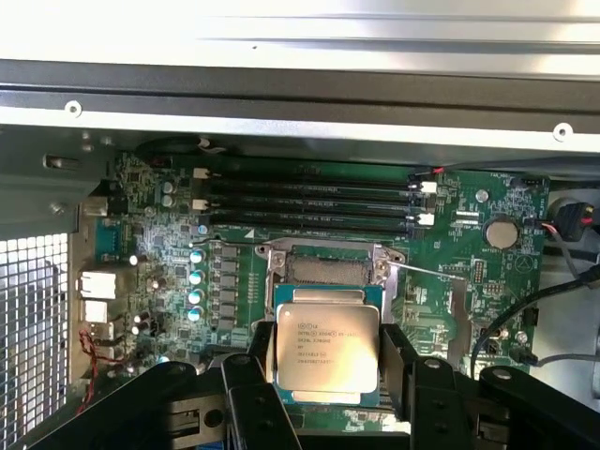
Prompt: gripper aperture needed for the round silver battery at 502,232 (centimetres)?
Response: Somewhere near 2.2 cm.

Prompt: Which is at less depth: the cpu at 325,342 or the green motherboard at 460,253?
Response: It's the cpu.

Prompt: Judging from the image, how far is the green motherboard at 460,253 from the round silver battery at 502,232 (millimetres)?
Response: Somewhere around 30 mm.

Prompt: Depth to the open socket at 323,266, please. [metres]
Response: 0.255 m, roughly.

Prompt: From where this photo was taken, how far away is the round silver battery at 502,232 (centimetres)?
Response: Depth: 24.6 cm.

